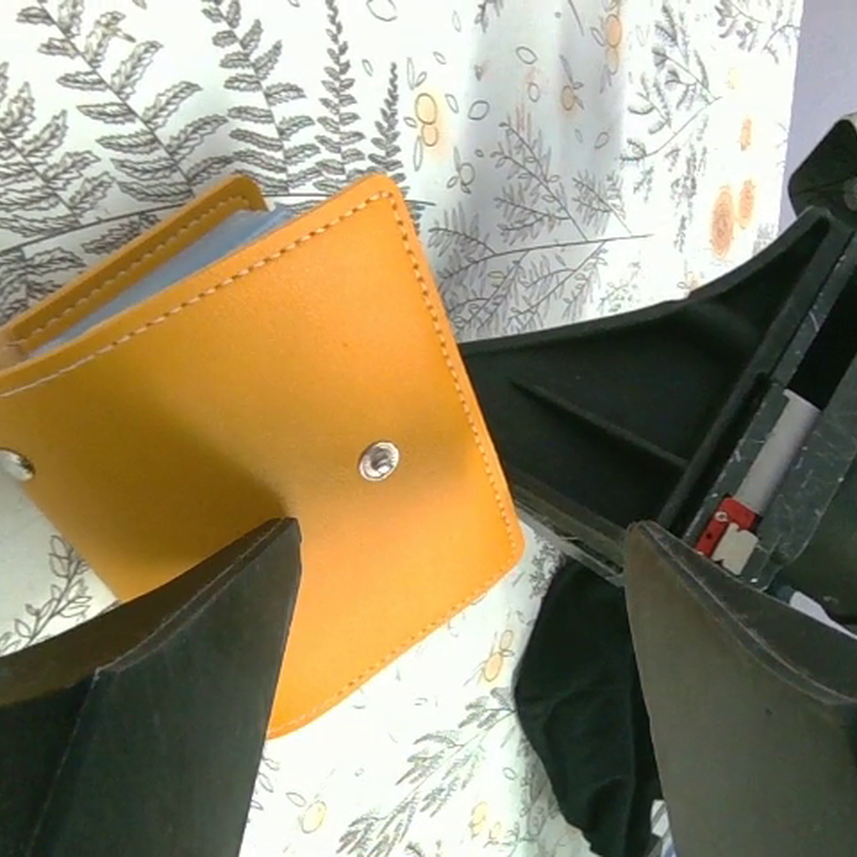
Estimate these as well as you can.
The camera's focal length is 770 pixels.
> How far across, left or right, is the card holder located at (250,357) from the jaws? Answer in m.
left 0.033 m
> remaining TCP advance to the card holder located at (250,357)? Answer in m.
0.006 m
